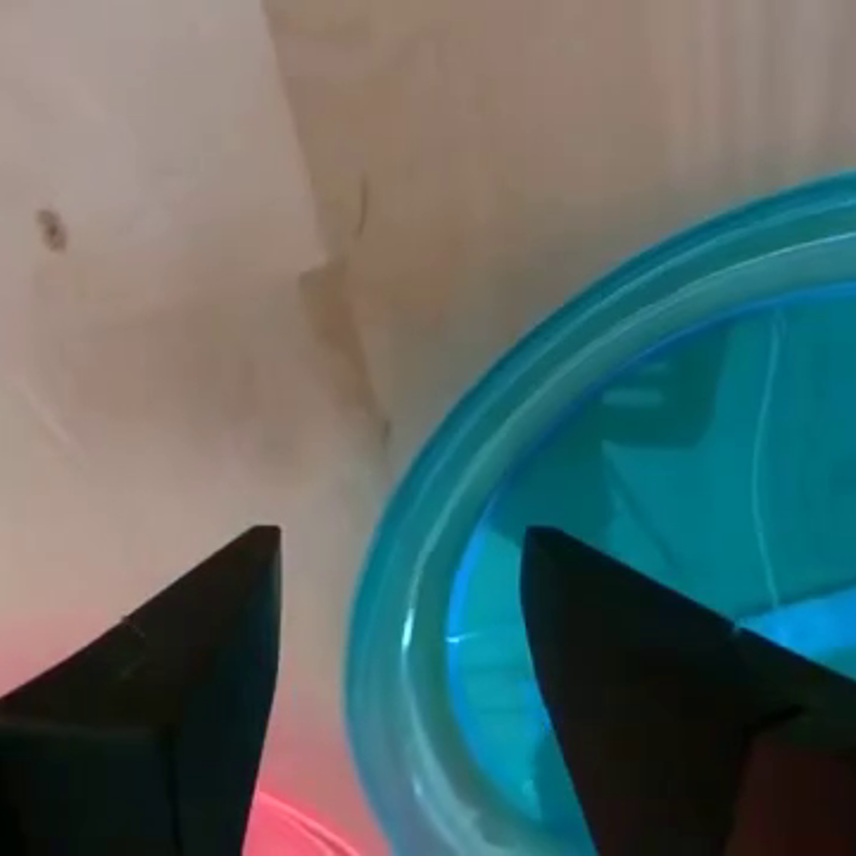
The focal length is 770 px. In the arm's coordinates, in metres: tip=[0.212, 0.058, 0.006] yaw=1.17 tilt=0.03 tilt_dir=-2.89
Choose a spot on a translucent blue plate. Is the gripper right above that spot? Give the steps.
Translucent blue plate: at (792, 417)
Spot straight below the gripper: (404, 513)
Gap right in the picture ≈ 0.060 m
Gap up in the picture ≈ 0.017 m
Picture right, in the arm's axes = (cos(yaw), sin(yaw)) = (cos(1.17), sin(1.17)) = (0.390, 0.921)
Picture up, in the arm's axes = (-sin(yaw), cos(yaw)) = (-0.921, 0.390)
Move = gap right × picture right + gap up × picture up = 0.060 × (0.390, 0.921) + 0.017 × (-0.921, 0.390) = (0.008, 0.062) m
Goal = tip + move = (0.212, 0.058) + (0.008, 0.062) = (0.220, 0.120) m
Length of the move = √(0.008² + 0.062²) = 0.063 m
Lined up (within 0.02 m)? 0.063 ≥ 0.02, so no
